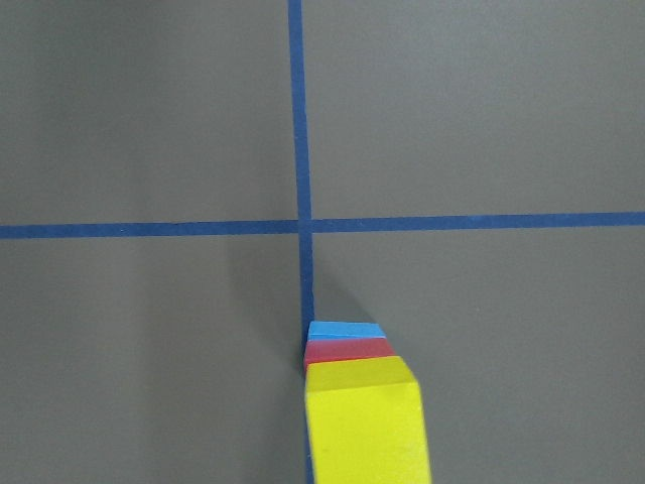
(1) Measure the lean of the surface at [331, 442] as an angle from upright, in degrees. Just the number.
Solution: 88
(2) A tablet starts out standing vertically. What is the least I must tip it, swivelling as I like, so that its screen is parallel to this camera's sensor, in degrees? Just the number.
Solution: 89
